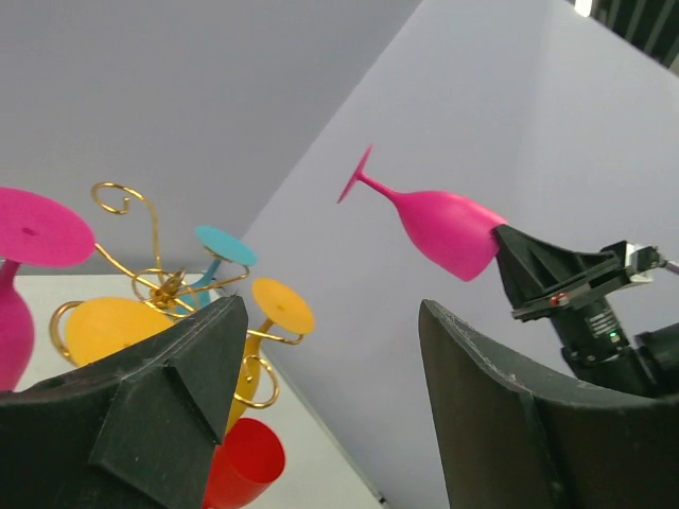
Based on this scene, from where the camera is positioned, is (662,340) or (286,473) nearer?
(662,340)

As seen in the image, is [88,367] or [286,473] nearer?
[88,367]

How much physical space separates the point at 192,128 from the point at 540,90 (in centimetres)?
63.7

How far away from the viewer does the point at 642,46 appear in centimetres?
262.2

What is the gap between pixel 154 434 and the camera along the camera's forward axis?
80mm

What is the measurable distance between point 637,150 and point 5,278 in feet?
2.846

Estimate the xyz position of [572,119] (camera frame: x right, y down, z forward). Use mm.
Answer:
(413, -252, 743)

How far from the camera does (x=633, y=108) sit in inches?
27.80

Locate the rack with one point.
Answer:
[149,281]

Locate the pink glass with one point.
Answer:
(446, 228)

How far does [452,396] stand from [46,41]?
618 millimetres

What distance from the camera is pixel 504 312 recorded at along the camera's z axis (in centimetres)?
77.3

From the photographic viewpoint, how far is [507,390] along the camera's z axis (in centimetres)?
6.8

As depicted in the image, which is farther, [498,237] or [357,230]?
[357,230]

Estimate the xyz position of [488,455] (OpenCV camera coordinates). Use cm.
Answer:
(2.6, 3.6, 7.5)

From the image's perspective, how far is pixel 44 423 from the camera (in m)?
0.051

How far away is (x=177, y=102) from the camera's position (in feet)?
2.172

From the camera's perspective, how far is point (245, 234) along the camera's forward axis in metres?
1.041

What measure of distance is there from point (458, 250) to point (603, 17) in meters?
3.231
